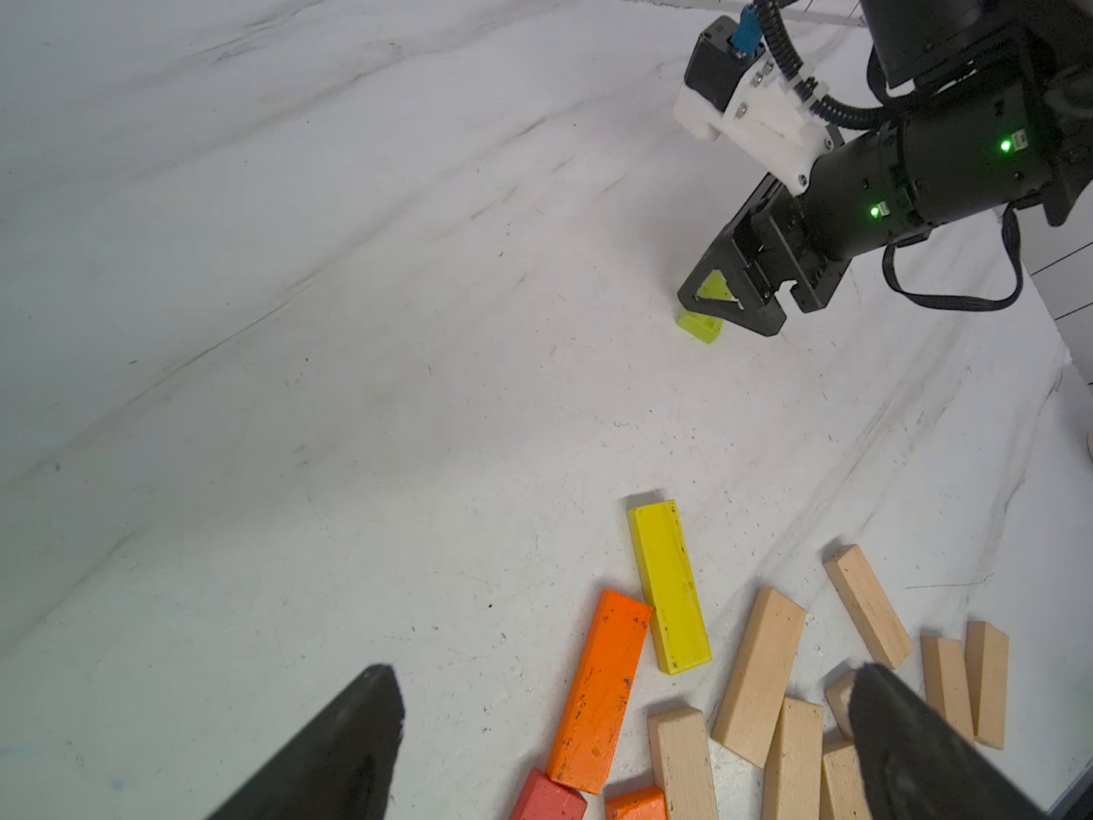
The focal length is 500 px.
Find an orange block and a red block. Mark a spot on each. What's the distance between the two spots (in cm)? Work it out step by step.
Orange block: at (582, 756), depth ≈ 25.3 cm
Red block: at (547, 815), depth ≈ 23.9 cm
Offset in the image plane ≈ 2.4 cm
Depth offset = 25.3 − 23.9 = 1.4 cm
Straight-line distance = √(offset in the image plane² + depth offset²) = √(2.4² + 1.4²) = 2.8 cm
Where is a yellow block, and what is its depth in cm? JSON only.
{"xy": [666, 576], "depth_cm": 29.7}
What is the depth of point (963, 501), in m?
0.42
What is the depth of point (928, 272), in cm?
50.1
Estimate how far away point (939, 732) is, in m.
0.08
